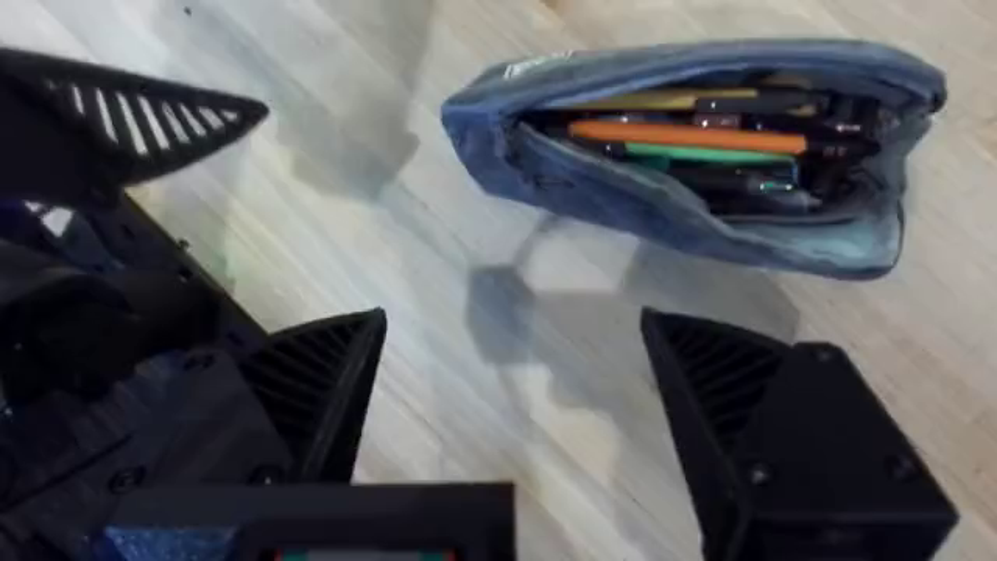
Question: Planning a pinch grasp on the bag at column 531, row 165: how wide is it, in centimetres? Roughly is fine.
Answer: 9

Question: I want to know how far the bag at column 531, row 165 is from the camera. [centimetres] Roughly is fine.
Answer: 27

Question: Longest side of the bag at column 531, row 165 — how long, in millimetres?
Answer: 233

